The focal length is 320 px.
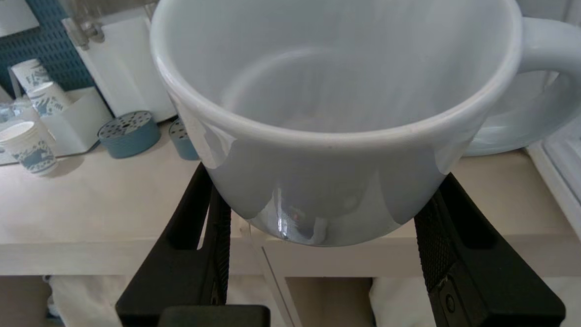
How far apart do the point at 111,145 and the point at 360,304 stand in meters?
0.707

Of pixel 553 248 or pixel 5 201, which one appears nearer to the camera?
pixel 553 248

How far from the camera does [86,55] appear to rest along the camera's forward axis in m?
0.676

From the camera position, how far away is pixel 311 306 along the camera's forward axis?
2.185 ft

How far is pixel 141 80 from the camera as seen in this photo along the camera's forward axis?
0.704 meters

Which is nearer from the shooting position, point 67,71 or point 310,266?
point 310,266

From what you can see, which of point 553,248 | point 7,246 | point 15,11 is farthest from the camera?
point 15,11

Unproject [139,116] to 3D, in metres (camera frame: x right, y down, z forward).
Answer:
(-0.334, -0.104, 0.717)

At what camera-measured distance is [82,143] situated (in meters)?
0.726

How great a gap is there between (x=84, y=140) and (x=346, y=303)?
75.3 cm

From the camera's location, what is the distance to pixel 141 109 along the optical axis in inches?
29.13

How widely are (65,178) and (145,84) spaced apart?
10.07 inches

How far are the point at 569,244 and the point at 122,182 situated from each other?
0.681 m

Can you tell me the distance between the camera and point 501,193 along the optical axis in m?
0.404

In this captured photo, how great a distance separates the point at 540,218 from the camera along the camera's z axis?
36.5 centimetres

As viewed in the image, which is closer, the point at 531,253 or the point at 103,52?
the point at 531,253

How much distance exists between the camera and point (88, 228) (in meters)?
0.516

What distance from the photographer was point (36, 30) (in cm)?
74.1

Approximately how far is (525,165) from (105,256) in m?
0.638

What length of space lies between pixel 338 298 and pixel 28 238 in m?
0.684

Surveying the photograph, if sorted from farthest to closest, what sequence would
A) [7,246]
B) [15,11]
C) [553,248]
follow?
1. [15,11]
2. [7,246]
3. [553,248]

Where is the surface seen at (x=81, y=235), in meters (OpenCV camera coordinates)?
(-0.329, 0.114, 0.504)

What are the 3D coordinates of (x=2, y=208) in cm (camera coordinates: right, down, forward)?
(-55.6, 8.6, 62.0)
